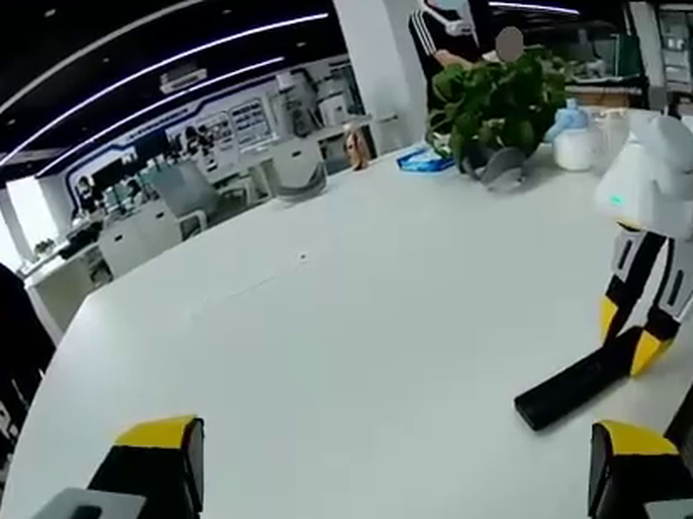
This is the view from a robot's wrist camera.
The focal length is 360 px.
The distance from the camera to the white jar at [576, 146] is 60.9 centimetres.
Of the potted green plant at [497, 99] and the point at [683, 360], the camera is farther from the potted green plant at [497, 99].
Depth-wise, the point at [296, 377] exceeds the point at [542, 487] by 19.4 centimetres.
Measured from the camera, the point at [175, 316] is 60.6 centimetres away.
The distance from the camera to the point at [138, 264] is 248.4 centimetres.
